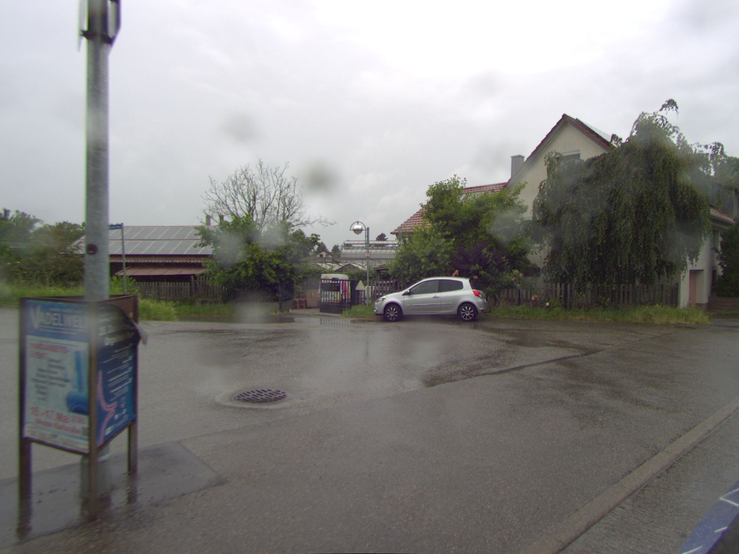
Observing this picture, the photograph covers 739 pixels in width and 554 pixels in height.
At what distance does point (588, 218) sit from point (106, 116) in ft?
53.4

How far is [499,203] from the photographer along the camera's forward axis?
64.1ft

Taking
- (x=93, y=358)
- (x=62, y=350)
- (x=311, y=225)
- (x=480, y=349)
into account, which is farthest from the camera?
(x=311, y=225)

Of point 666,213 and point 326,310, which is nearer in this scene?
point 666,213

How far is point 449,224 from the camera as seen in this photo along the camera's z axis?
2030 cm

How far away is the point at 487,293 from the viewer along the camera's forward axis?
17.8 metres

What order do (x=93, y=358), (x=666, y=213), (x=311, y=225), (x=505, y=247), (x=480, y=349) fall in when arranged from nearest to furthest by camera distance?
1. (x=93, y=358)
2. (x=480, y=349)
3. (x=666, y=213)
4. (x=505, y=247)
5. (x=311, y=225)

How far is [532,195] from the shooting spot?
22.3 meters

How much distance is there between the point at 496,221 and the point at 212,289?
42.6 ft

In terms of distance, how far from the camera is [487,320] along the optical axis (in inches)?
591

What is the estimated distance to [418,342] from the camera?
9.61 meters

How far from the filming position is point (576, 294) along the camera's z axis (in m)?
17.3

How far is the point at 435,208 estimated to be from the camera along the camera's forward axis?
20952 millimetres

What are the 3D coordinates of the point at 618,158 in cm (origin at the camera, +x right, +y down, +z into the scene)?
(889, -407, 1640)

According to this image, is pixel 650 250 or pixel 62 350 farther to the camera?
pixel 650 250

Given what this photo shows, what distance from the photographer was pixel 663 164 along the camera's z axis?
14.9 meters

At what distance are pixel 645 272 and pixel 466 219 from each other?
7.11 metres

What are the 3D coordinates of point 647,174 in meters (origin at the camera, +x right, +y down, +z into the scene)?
(9.25, -3.29, 15.28)

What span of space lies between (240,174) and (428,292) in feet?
67.0

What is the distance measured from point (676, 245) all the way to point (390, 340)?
1204cm

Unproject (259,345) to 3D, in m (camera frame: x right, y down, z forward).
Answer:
(-2.14, 1.28, 8.96)

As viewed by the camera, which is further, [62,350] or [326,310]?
[326,310]

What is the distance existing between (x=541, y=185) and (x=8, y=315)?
1786 centimetres
